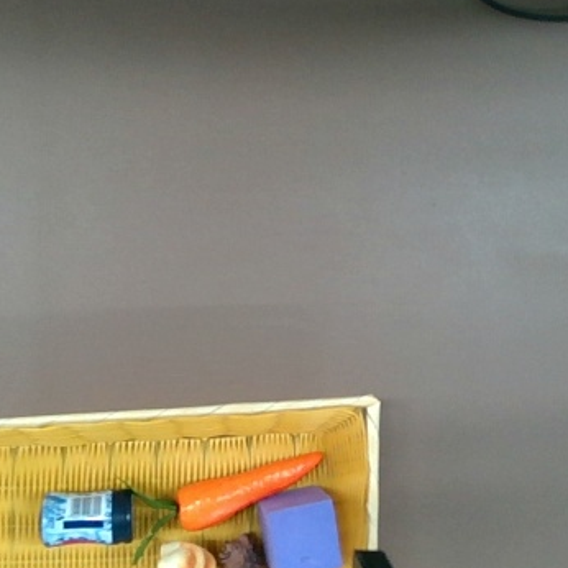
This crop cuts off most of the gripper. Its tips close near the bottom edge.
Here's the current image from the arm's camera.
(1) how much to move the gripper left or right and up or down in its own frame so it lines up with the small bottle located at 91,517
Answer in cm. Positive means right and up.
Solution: (-9, -14)
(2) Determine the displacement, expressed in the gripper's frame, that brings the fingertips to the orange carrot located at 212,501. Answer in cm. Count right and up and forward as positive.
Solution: (1, -14, 39)
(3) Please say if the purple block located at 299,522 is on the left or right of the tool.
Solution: right
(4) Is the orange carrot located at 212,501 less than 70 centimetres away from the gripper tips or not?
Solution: yes
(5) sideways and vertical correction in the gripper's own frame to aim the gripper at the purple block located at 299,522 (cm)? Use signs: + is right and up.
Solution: (9, -15)
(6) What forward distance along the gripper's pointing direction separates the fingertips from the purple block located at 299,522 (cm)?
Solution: 37
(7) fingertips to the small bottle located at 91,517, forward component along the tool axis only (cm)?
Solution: 37
